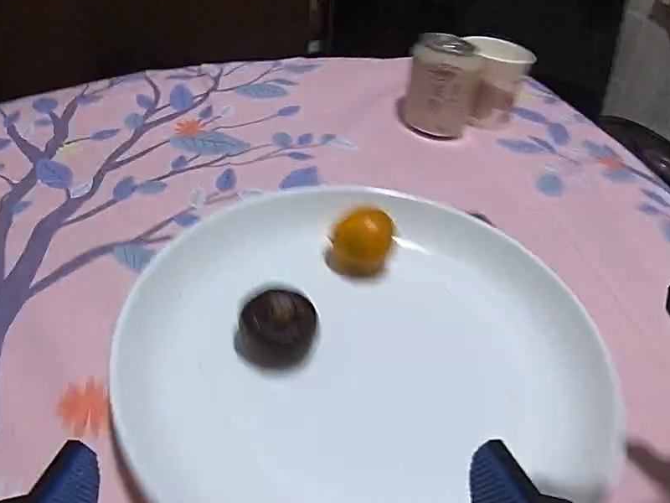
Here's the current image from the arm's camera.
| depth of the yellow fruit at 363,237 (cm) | 29.2 |
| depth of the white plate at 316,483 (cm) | 22.1 |
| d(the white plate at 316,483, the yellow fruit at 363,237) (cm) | 14.2 |
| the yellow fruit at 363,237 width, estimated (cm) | 3.6 |
